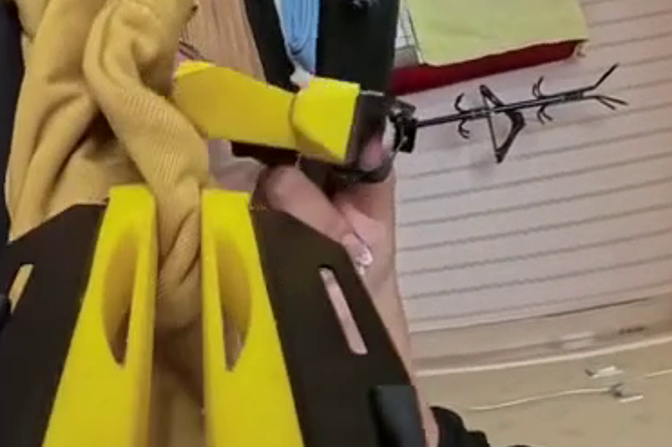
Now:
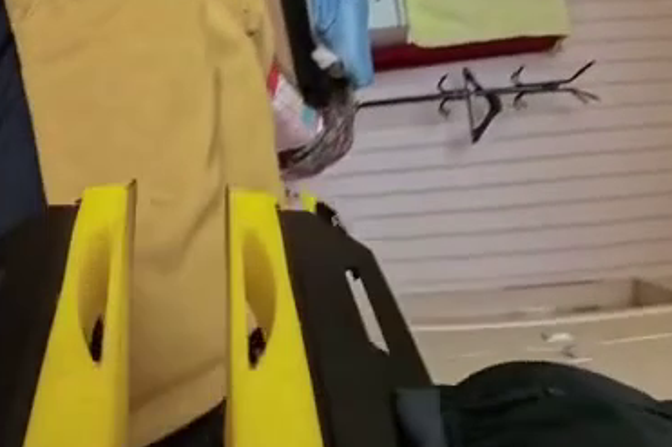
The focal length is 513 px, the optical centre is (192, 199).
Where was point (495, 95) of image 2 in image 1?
[516, 110]
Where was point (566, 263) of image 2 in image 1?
[607, 284]
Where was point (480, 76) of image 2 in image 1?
[499, 92]
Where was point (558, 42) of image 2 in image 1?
[578, 47]
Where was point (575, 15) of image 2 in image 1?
[592, 17]
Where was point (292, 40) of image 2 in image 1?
[263, 58]
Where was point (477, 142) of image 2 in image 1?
[502, 161]
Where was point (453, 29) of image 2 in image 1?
[467, 45]
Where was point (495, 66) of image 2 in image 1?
[514, 79]
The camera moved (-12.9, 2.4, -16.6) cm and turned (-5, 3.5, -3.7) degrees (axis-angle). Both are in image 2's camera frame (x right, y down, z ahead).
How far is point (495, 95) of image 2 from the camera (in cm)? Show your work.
Match in image 1: (516, 110)
Lens distortion: too large to triangulate
Depth by eye ≈ 271.3 cm
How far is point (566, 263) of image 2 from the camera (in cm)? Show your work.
Match in image 1: (607, 284)
Lens distortion: too large to triangulate
Depth by eye ≈ 262.3 cm
